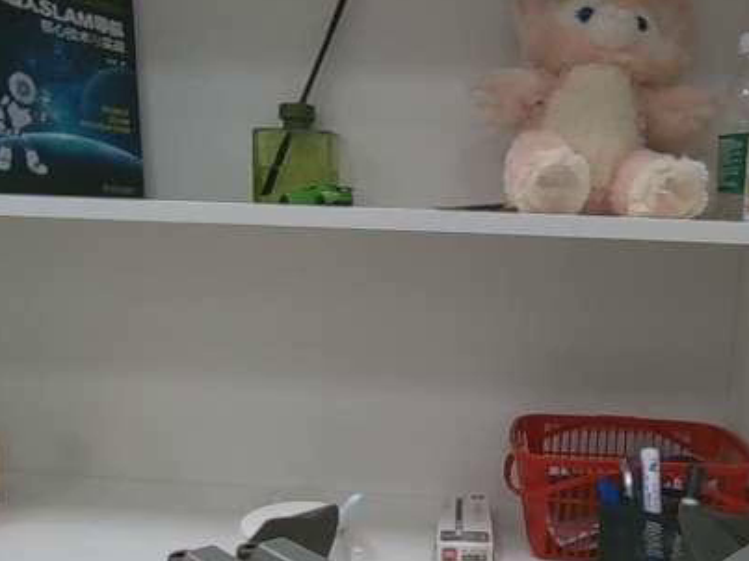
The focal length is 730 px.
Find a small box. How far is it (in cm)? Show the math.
Position in the image: (463, 528)
Opposite edges: (437, 530), (491, 530)
Size in the image = 491 - 437 = 54 px
Real size: about 5.6 cm
Depth = focal length * real size / size in the image = 730 * 5.6 / 54 = 75.7 cm
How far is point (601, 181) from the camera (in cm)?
70.1
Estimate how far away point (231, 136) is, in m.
0.85
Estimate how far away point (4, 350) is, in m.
0.91
